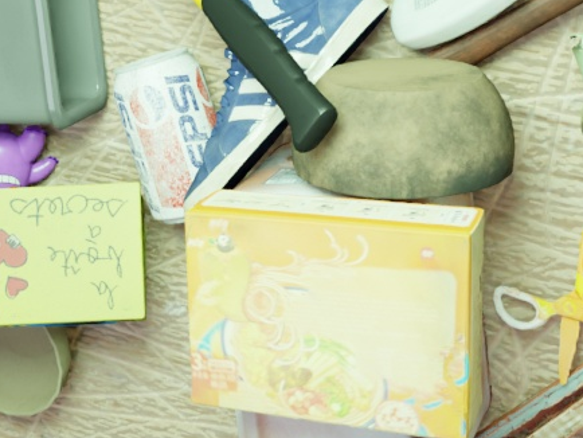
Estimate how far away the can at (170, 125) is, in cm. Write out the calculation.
Edge pixels: (132, 62), (182, 221)
Physical size ≈ 14.2 cm
Size in the image = √((182 − 132)² + (221 − 62)²) = 167 px
Focal length ≈ 1230 px
Depth = focal length × physical size / size in the image = 1230 × 14.2 / 167 = 104.6 cm
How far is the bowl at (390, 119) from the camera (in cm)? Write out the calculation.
Edge pixels: (292, 155), (514, 153)
Physical size ≈ 16.2 cm
Size in the image = √((514 − 292)² + (155 − 153)²) = 222 px
Depth = focal length × physical size / size in the image = 1230 × 16.2 / 222 = 89.8 cm
